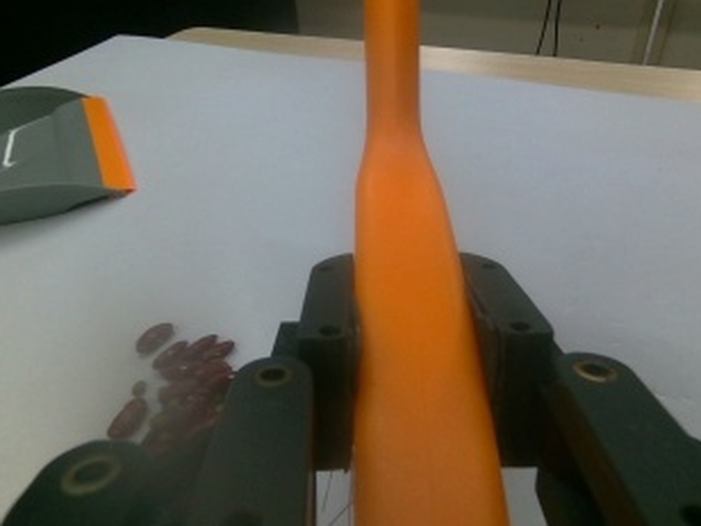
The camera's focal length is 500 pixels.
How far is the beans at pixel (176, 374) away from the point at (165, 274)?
Approximately 6.4 centimeters

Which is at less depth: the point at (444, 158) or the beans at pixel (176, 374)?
The beans at pixel (176, 374)

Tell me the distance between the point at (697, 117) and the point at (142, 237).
Approximately 32.0 centimeters

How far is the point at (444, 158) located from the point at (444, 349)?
Approximately 21.6 centimeters

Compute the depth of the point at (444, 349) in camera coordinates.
Approximately 8.3 centimeters

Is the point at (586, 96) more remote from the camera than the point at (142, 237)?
Yes

